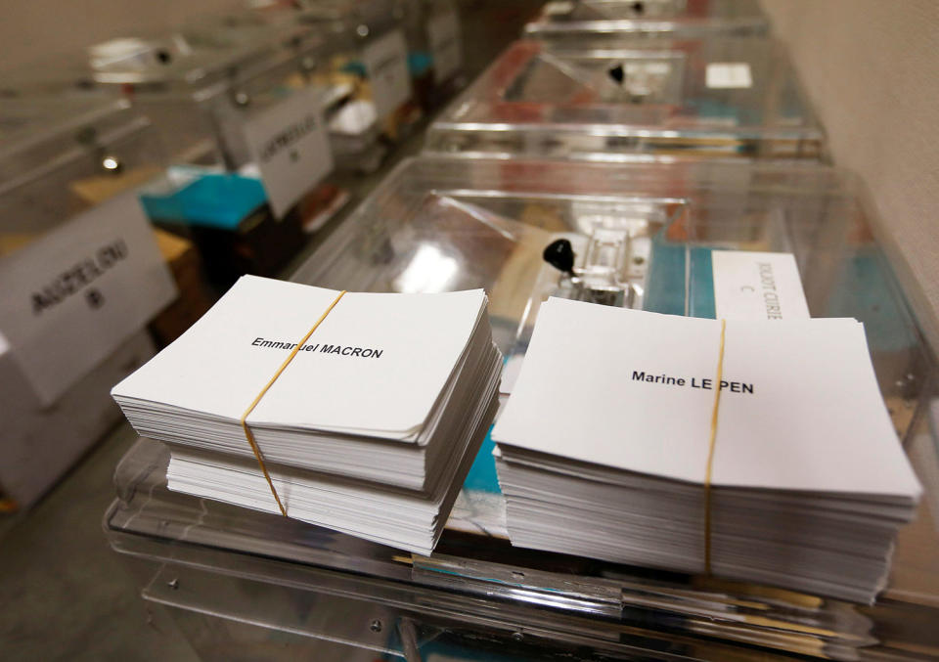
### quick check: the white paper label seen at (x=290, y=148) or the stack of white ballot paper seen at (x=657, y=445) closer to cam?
the stack of white ballot paper

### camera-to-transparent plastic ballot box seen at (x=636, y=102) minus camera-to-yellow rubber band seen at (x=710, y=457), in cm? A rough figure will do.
38 cm

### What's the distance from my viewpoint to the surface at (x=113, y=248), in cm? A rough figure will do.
65 cm

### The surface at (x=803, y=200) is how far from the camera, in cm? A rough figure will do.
47 cm

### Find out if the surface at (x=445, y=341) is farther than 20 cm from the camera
yes

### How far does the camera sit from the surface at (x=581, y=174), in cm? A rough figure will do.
52 cm

